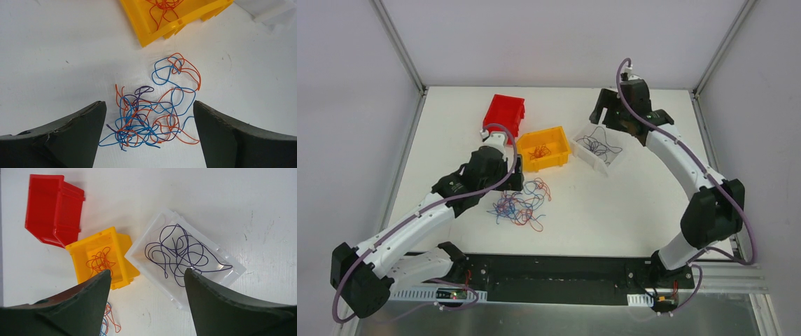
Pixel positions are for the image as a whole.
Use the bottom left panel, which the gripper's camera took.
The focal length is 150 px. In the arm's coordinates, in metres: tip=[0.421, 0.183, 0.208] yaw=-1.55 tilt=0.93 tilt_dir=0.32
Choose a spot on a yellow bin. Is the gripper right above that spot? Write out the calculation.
Yellow bin: pixel (80, 267)
Spot straight below the gripper: (181, 261)
Error right in the image: about -0.256 m
Error up in the image: about -0.021 m
Image right, in the arm's axes = (cos(yaw), sin(yaw)) = (cos(-1.55), sin(-1.55)) = (0.021, -1.000)
Image up, in the arm's axes = (-sin(yaw), cos(yaw)) = (1.000, 0.021)
Move = error right * image right + error up * image up = -0.256 * (0.021, -1.000) + (-0.021) * (1.000, 0.021) = (-0.026, 0.256) m
Target = tip + move = (0.421, 0.183) + (-0.026, 0.256) = (0.395, 0.439) m
Distance to move = sqrt((-0.026)^2 + 0.256^2) = 0.257 m
Lined up (within 0.02 m)? 0.257 >= 0.02, so no
